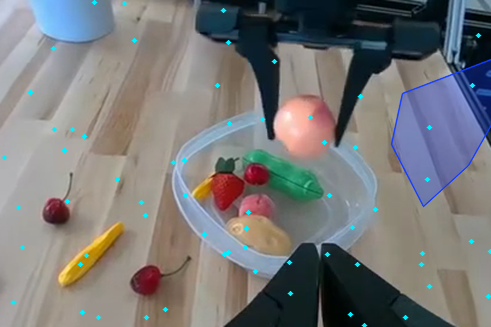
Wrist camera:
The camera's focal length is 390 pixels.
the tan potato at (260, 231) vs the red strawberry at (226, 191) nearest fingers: tan potato
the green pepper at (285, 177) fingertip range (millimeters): 278
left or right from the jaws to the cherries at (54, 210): left
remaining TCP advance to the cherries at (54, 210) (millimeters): 217
